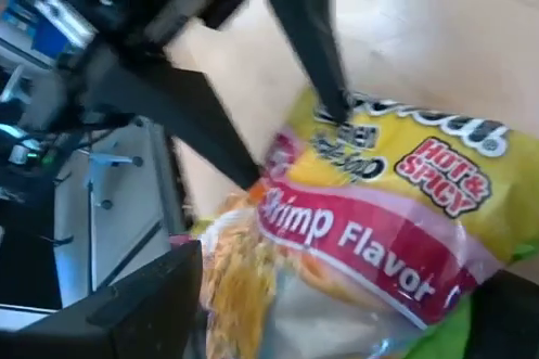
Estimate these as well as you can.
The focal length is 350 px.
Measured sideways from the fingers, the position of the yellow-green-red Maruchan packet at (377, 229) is 17 millimeters right.
